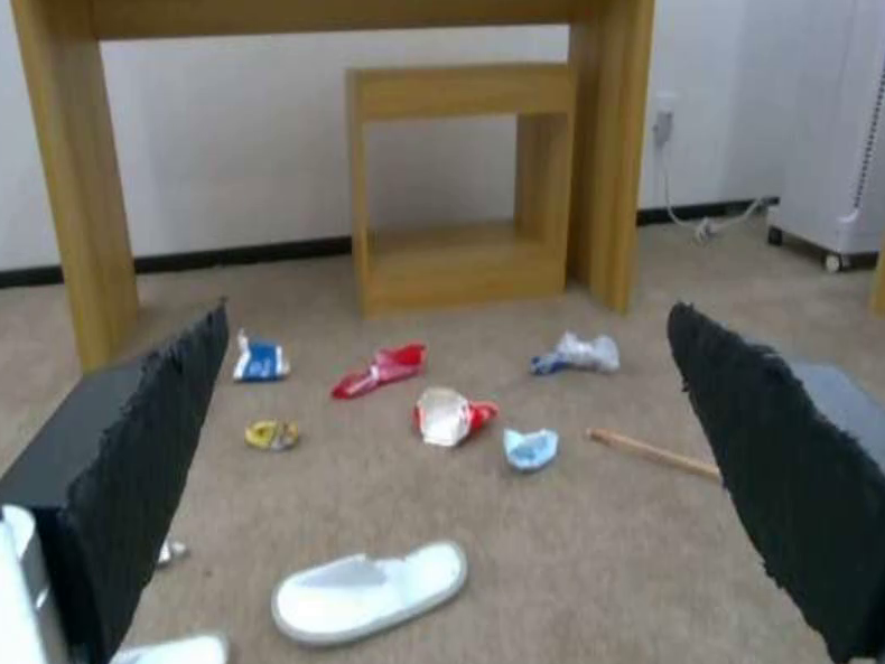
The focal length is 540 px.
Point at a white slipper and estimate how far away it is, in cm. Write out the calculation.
Location: (339, 601)
Edge pixels: (276, 622), (466, 561)
Size in pixels = √((466 - 276)² + (622 - 561)²) = 200 px
Physical size ≈ 25.8 cm
Depth = focal length × physical size / size in pixels = 540 × 25.8 / 200 = 69.7 cm
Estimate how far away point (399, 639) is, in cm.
67.6
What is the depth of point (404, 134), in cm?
183.9
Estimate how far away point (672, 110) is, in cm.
198.3
